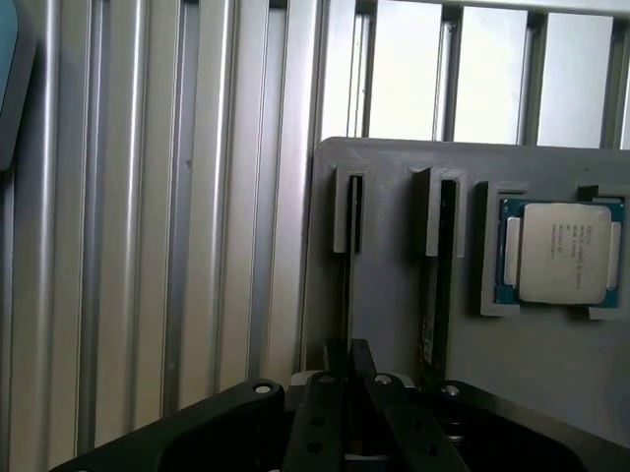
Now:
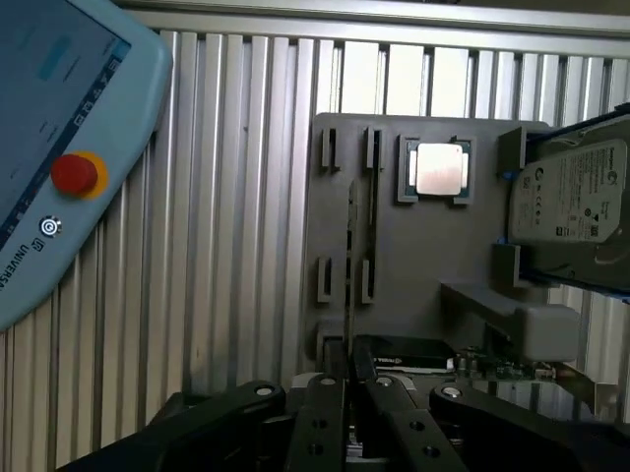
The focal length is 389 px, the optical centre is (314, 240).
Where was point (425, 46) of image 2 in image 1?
[531, 11]
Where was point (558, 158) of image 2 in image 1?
out of view
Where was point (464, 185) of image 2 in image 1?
[611, 284]
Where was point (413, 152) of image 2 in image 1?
[515, 221]
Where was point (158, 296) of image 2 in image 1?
out of view
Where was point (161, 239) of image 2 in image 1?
[31, 371]
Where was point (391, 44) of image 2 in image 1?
[465, 7]
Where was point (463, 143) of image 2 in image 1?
[611, 201]
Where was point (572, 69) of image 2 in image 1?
out of view
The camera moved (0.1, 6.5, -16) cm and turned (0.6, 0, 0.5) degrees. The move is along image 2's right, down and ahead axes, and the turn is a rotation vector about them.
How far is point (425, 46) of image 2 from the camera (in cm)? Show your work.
Same point in image 1: (531, 11)
Lens distortion: small
With the camera's turn undone = (531, 11) rotated by (-0.6, 0, -0.5) degrees = (528, 15)
Disparity in x = 528 - 425 = 103 px
Pixels from centre = 528 - 314 = 214 px
Depth = (focal length * move right - pixels from centre * move ahead) / disparity = (389 * 0.1 - 214 * (-16)) / 103 = (38.9 - (-3424)) / 103 = 3462.9 / 103 = 33.6 cm
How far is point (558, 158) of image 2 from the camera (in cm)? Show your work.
Same point in image 1: out of view, so can't triangulate
Depth by eye ≈ 26.9 cm
